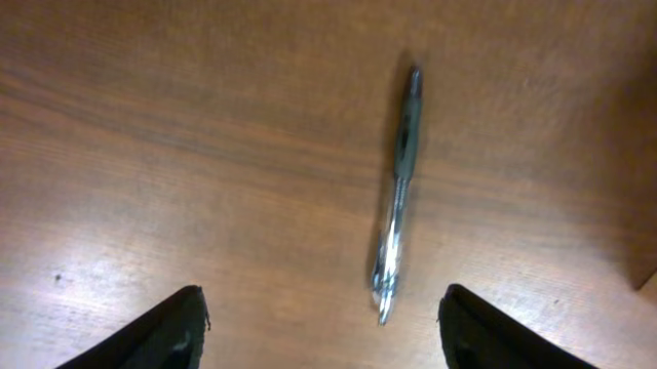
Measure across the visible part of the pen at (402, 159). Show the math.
Physical size: about 14.1 cm
Edges: (378, 318), (417, 67)
Apparent size = sqrt((417 - 378)^2 + (318 - 67)^2) = 254 px
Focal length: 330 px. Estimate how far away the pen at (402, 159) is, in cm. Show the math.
Distance from the camera = focal length * physical size / apparent size = 330 * 14.1 / 254 = 18.3 cm
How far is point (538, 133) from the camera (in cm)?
17.3
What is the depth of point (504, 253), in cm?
18.8
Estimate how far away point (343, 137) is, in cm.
17.4
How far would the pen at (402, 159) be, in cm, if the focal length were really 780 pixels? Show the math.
Distance from the camera = focal length * physical size / apparent size = 780 * 14.1 / 254 = 43.3 cm
